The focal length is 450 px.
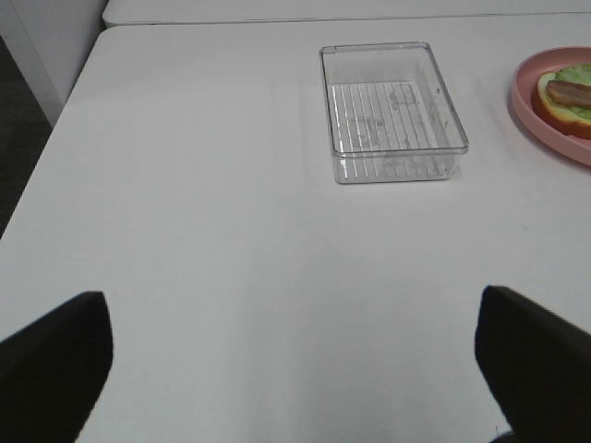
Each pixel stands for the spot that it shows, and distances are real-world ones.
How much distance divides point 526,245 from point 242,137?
12.42 inches

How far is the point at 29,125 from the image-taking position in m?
1.70

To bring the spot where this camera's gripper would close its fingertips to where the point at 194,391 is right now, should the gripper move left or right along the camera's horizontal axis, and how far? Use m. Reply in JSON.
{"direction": "left", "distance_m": 0.075}

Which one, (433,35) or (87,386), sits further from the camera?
(433,35)

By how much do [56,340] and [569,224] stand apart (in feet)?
1.53

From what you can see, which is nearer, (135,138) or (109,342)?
(109,342)

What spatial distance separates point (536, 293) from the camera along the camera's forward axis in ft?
1.29

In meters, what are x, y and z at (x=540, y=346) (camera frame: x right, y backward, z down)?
(0.051, -0.095, 0.030)

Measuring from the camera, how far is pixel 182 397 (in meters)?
0.34

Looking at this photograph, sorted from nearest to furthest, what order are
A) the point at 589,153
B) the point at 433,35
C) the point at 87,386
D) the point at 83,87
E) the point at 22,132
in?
the point at 87,386, the point at 589,153, the point at 83,87, the point at 433,35, the point at 22,132

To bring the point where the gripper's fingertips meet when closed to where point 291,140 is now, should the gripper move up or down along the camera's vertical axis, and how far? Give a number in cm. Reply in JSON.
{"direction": "up", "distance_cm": 10.2}

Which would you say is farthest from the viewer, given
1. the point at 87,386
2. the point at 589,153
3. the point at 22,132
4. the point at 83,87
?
the point at 22,132

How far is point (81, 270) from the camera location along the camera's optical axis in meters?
0.42

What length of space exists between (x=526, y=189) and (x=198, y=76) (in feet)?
1.38

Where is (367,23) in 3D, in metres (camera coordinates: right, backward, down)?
(0.111, -0.683, -0.265)

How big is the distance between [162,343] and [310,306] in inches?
4.91

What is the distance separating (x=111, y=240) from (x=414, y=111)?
37.0 cm

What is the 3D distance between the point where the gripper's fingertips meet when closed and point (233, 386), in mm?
256

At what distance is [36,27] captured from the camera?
52.2cm

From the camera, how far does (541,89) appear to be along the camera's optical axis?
0.53 meters

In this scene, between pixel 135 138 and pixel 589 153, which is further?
pixel 135 138

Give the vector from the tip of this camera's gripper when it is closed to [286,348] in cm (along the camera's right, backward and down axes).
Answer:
(-0.6, -24.5, 8.6)

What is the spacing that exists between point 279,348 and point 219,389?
5.4 centimetres

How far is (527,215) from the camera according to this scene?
1.471 ft

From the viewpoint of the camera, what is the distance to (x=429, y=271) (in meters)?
0.41

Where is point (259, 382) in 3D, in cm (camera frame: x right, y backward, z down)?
(-2.6, -34.9, 13.8)

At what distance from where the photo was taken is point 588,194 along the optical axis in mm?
464
